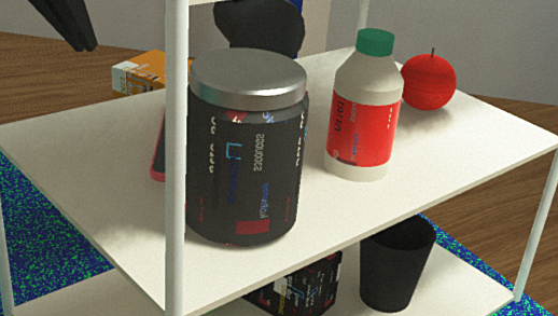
| depth of the bottle at 364,110 | 57.2 cm |
| the jar at 245,145 camera range | 46.5 cm |
| distance camera to the cup at 394,268 | 72.5 cm |
| estimated depth of the spot at 494,141 | 69.5 cm |
| nearest to cam (the spot at 530,228|the spot at 151,287) | The spot at 151,287 |
| depth of the spot at 547,200 | 74.2 cm |
| the spot at 445,266 rearward offset from the spot at 250,218 | 35.3 cm |
